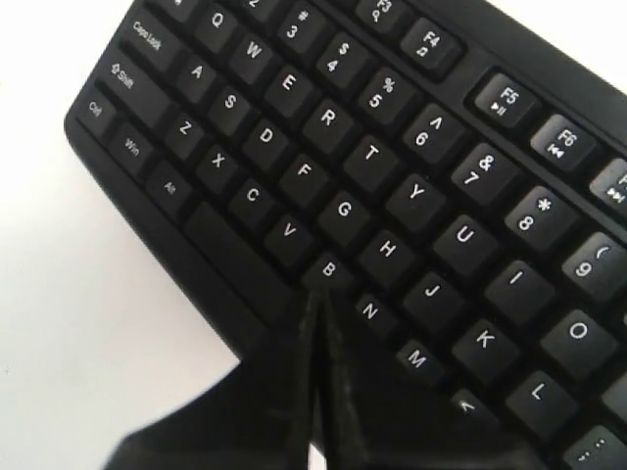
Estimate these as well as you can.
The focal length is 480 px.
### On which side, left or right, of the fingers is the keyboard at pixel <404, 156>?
Right

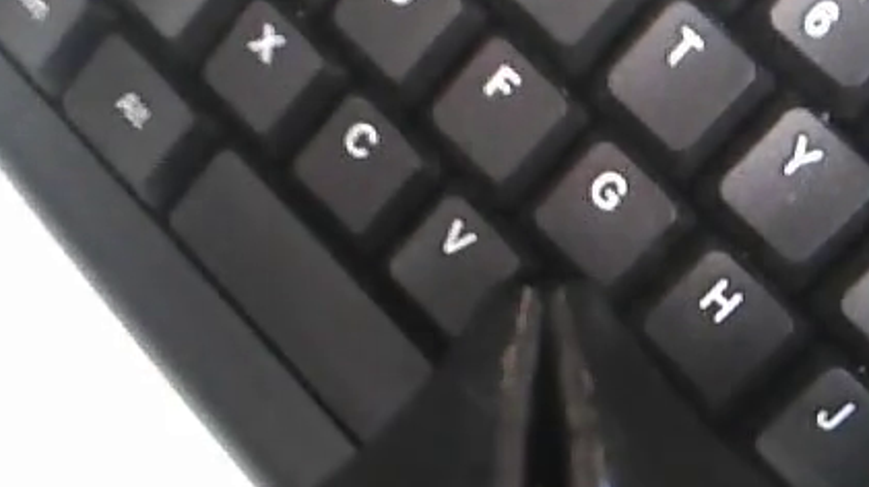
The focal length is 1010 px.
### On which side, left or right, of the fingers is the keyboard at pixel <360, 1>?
Left

